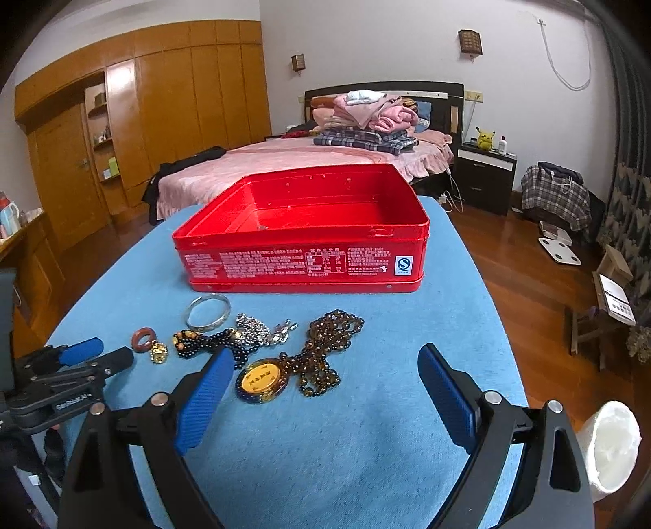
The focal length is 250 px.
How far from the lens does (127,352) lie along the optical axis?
0.16m

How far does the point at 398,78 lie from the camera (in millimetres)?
1788

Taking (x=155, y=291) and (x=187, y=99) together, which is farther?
(x=187, y=99)

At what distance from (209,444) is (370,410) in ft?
0.35

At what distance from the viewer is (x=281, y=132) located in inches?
126.78

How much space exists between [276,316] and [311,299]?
1.42 inches

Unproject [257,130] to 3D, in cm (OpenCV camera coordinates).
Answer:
(-100.9, -219.9, 317.3)

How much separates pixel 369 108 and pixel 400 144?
0.867ft

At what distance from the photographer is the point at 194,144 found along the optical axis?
2585 millimetres

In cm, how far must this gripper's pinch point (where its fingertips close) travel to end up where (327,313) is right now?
6.3

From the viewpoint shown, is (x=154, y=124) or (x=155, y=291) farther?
(x=154, y=124)

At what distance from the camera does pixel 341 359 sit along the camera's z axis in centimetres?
17.3

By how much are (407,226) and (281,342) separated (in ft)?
0.43

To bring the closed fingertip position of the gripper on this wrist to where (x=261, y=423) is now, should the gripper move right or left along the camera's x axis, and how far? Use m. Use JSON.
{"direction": "left", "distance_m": 0.042}

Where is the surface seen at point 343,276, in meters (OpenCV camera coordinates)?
(0.016, -0.001, 0.217)

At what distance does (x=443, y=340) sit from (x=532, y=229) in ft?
6.38

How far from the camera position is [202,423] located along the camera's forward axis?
0.07m

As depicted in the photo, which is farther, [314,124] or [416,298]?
[314,124]

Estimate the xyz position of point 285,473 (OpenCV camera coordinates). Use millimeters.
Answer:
(-22, 111, 109)

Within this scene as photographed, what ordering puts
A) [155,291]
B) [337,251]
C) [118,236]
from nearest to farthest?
[337,251], [155,291], [118,236]

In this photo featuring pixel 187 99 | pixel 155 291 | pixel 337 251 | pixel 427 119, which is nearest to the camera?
pixel 337 251

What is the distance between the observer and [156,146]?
2.21 metres

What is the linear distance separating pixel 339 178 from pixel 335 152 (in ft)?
3.05

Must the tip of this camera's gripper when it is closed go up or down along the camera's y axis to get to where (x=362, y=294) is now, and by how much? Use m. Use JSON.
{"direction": "up", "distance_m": 0.021}

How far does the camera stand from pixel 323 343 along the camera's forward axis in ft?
0.57

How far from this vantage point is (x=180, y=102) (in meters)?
2.15

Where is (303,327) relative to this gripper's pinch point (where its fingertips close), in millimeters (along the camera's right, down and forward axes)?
(-19, 4, 72)
